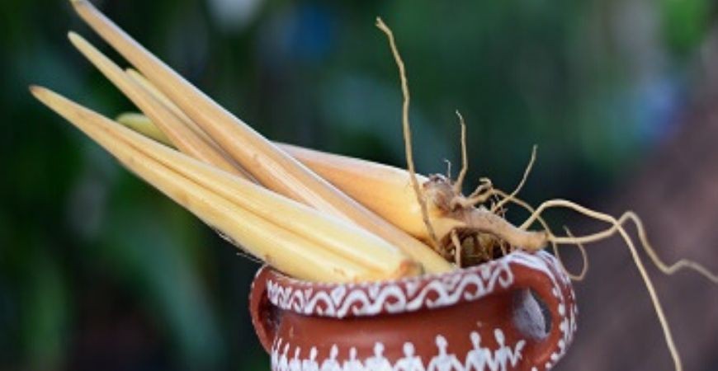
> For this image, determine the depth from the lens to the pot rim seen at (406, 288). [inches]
34.8 inches
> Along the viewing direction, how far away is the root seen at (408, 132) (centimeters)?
92.3 centimeters
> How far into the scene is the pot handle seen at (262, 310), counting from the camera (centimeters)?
98.7 centimeters
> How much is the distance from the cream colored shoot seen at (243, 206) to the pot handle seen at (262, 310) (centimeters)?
7.7 centimeters
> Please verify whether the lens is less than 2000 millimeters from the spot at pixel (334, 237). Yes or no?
yes
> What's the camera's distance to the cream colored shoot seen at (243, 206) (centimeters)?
93.1 centimeters
